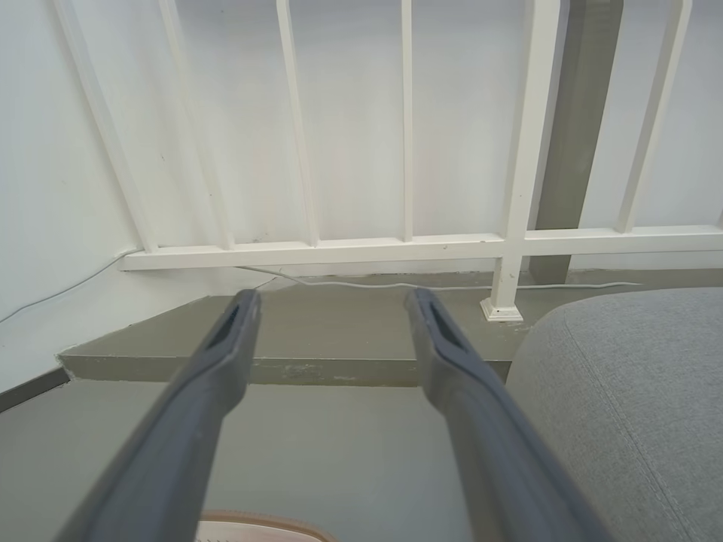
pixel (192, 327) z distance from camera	871mm
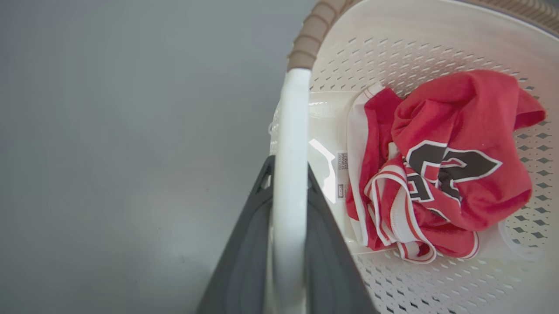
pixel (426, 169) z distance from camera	151mm
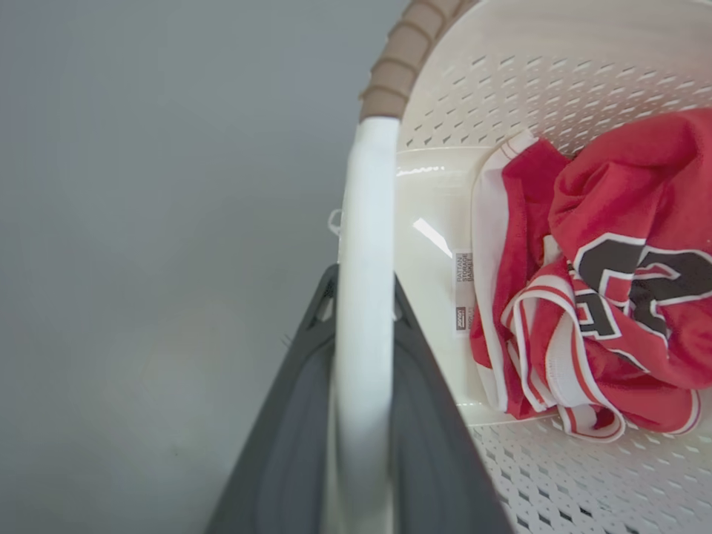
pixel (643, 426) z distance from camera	200mm
